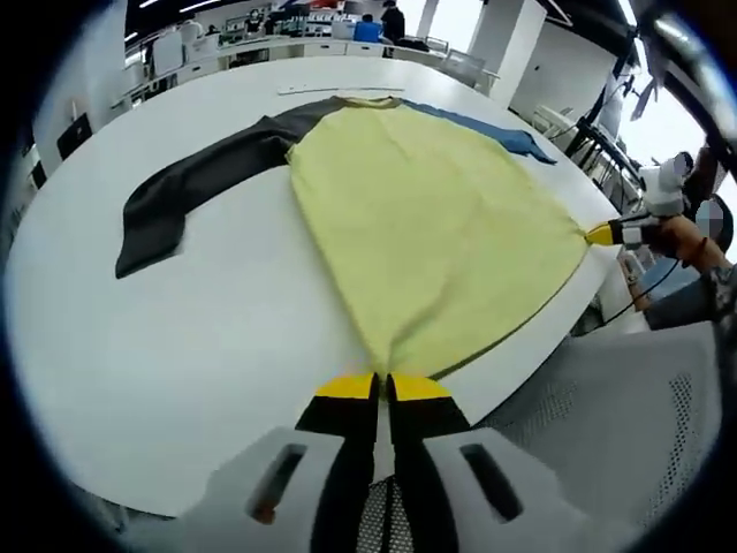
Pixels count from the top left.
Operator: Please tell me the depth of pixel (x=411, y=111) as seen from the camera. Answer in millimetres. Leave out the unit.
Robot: 365
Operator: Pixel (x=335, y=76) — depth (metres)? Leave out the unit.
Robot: 0.481
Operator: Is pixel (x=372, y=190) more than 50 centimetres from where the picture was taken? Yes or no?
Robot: No.
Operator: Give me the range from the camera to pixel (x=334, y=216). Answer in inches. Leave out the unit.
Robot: 7.7
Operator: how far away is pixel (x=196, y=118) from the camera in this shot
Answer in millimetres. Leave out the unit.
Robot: 291
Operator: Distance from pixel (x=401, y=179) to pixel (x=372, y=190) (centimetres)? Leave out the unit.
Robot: 3.7
